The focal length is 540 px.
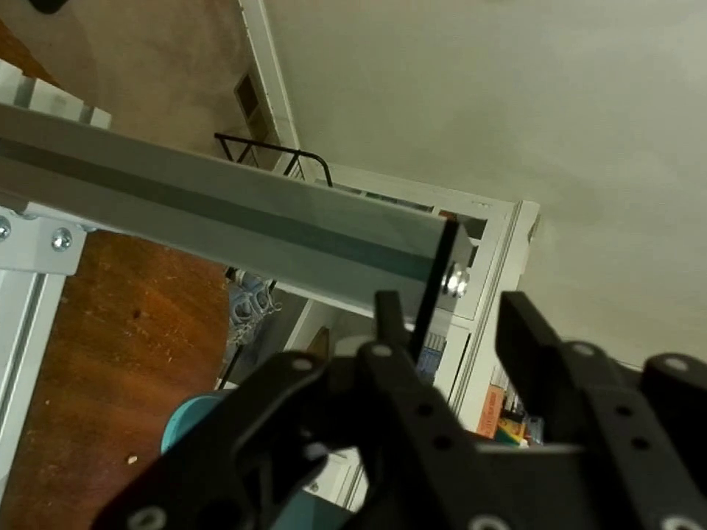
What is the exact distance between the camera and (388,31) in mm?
1689

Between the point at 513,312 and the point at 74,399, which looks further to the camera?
the point at 74,399

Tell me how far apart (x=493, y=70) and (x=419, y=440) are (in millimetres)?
1734

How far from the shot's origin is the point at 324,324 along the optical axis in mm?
2111

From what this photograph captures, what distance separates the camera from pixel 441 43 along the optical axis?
1.647m

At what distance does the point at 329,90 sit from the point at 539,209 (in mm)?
916

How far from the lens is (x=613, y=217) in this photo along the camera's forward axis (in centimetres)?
196.3

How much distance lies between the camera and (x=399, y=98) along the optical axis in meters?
1.907

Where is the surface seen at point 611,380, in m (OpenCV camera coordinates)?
(0.054, 0.024, 0.113)

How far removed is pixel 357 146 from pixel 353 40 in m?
0.527

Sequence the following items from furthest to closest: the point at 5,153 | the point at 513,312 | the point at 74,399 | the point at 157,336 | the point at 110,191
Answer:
the point at 157,336 → the point at 74,399 → the point at 5,153 → the point at 110,191 → the point at 513,312

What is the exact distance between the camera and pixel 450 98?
1.817 m

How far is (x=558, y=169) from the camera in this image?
6.181 feet

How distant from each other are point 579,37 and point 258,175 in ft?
5.016

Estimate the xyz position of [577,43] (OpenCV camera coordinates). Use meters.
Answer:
(0.608, -0.602, 1.474)

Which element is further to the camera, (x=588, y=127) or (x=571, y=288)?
(x=571, y=288)

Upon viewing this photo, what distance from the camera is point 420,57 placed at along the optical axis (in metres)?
1.723

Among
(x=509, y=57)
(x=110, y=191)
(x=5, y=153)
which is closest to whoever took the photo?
(x=110, y=191)

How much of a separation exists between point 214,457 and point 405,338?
0.196 feet

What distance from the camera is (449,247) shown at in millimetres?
185

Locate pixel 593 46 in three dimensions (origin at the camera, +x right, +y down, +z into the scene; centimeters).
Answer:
(64.8, -59.2, 146.5)

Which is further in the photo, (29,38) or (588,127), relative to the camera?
(588,127)

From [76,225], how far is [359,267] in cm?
20.1
